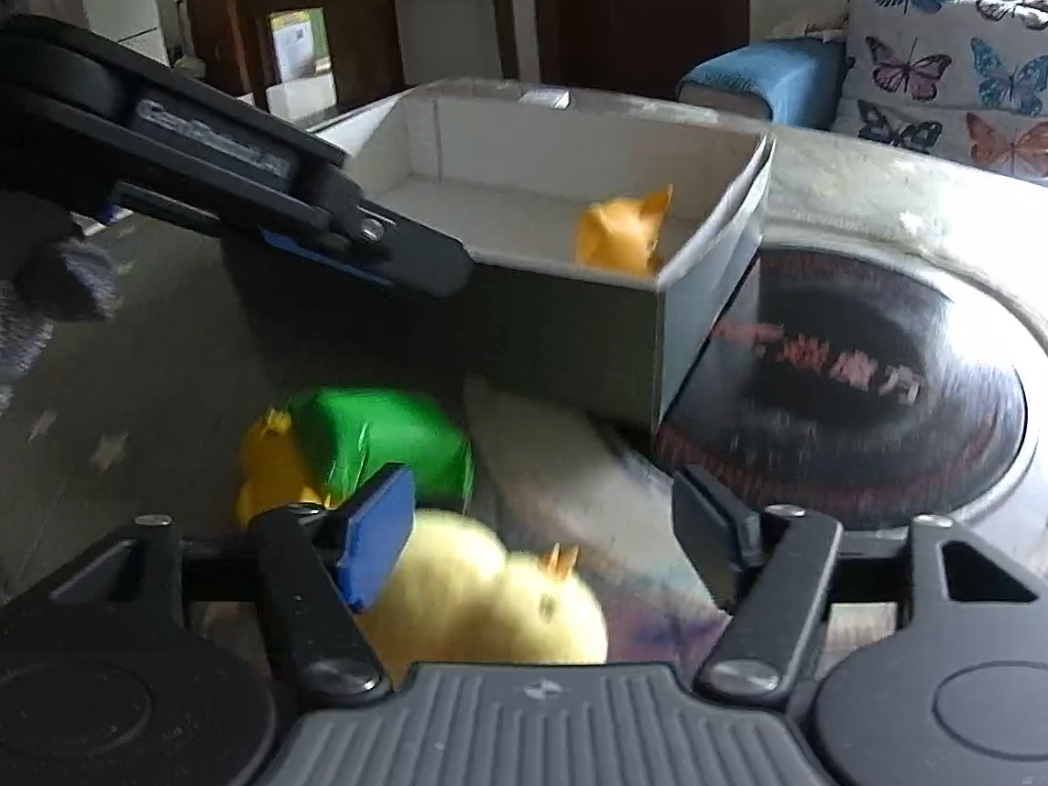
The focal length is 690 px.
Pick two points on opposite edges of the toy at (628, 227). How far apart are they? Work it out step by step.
Real size ≈ 4.1 cm
Edge pixels: (581, 217), (660, 234)
Apparent size = √((660 − 581)² + (234 − 217)²) = 81 px
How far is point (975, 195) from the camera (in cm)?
46.6
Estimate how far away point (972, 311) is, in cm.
33.9
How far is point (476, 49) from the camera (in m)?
2.67
